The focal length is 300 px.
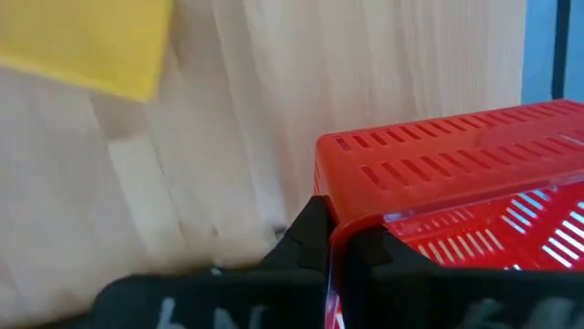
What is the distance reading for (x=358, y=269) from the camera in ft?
0.204

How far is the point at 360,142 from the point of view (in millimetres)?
112

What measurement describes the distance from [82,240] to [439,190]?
38.6 cm

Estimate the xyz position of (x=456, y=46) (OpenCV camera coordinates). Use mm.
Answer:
(210, -148, 369)

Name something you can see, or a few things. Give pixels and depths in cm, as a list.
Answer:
- held red basket (456, 184): 8.5 cm

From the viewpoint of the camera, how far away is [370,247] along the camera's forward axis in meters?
0.069

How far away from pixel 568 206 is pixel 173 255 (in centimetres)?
37.0

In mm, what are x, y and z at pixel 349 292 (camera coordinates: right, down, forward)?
(14, 30, 68)

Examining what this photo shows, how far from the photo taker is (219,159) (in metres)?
0.342

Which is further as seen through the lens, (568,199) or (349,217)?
(568,199)

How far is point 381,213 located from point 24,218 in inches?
15.54

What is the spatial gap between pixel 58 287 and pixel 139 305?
0.422 metres

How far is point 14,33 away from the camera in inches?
10.14

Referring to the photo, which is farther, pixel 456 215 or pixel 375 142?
pixel 456 215

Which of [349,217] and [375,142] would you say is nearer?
[349,217]

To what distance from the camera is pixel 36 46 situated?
26.1 cm

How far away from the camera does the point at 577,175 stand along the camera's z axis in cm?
8.6

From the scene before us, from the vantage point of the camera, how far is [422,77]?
1.217ft
